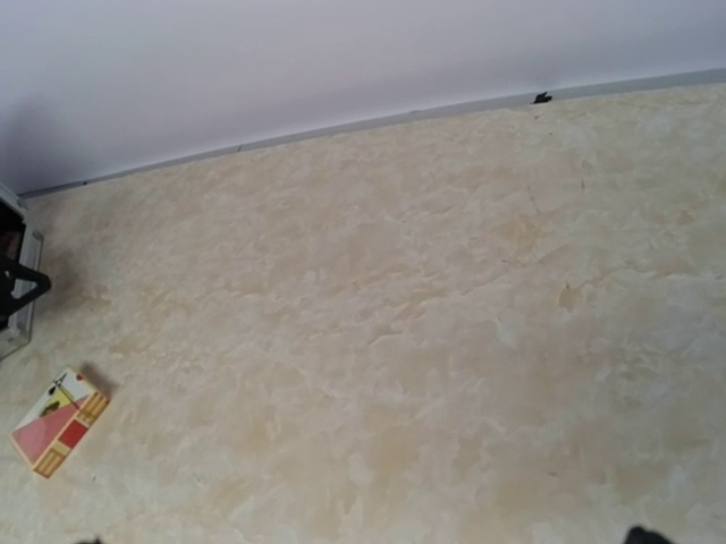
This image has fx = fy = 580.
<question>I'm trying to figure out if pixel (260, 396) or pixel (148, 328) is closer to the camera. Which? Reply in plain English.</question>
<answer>The closer one is pixel (260, 396).</answer>
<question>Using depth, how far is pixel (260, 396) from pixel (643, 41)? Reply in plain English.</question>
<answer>Approximately 48.1 centimeters.</answer>
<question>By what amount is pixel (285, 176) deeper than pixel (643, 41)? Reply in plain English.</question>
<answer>Around 10.9 centimeters, I think.</answer>
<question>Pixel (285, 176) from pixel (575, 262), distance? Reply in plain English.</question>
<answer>They're about 32.6 centimeters apart.</answer>
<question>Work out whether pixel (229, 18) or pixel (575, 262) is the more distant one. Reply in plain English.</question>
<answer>Pixel (229, 18), I'd say.</answer>
